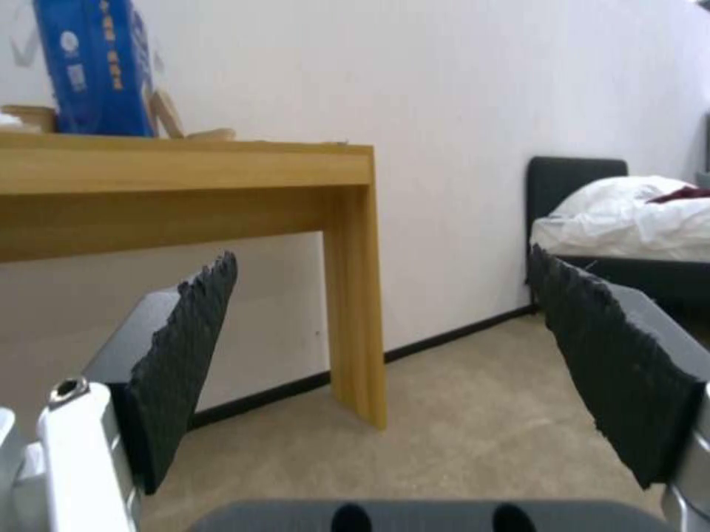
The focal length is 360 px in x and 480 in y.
Question: depth of the point at [555, 211]
(in m) Round it. Just the number.
Answer: 2.5

Question: Along the viewing direction, how far away is the point at [537, 346], in m? Round it. Just the number.
Answer: 1.9

Question: Depth of the blue carton at pixel [92, 67] from the viewer, in m? Round it. Just the number.
Answer: 0.9

